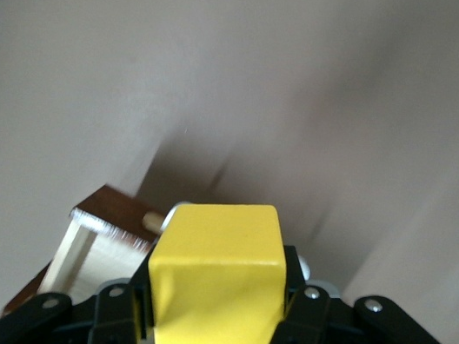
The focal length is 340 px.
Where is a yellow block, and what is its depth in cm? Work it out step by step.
Location: (217, 268)
Edges: (150, 276), (285, 276)
Size in the image = 285 - 150 = 135 px
True size ≈ 5.0 cm
Depth = focal length · true size / size in the image = 340 · 5.0 / 135 = 12.6 cm
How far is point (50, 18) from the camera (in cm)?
45.0
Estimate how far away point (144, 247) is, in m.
0.308
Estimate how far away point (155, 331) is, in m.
0.129
